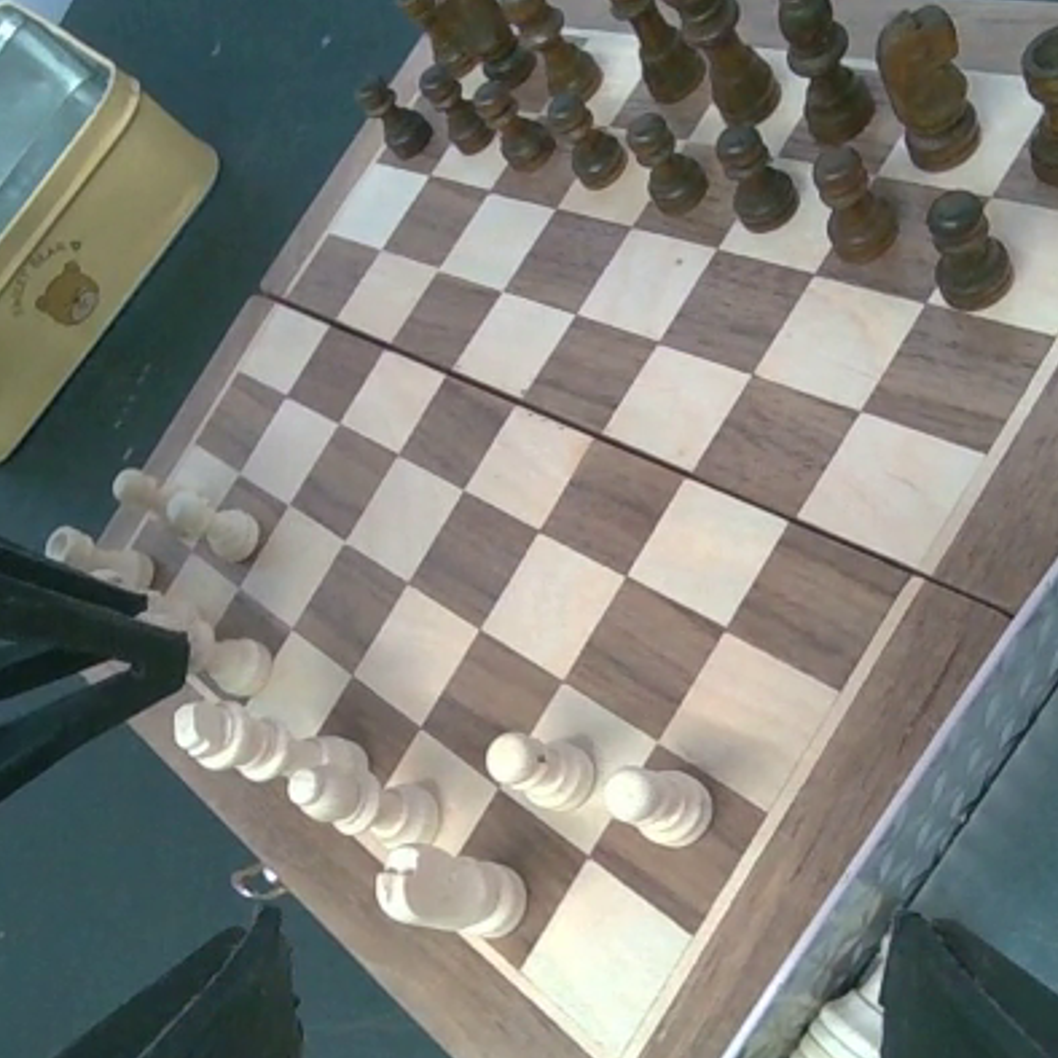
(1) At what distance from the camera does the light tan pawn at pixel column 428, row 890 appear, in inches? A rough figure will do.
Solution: 8 in
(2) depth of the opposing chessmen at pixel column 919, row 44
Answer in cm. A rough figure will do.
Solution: 22 cm
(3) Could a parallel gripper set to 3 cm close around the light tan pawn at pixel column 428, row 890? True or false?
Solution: true
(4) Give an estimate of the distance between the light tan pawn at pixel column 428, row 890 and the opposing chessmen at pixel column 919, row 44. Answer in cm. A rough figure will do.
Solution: 21 cm
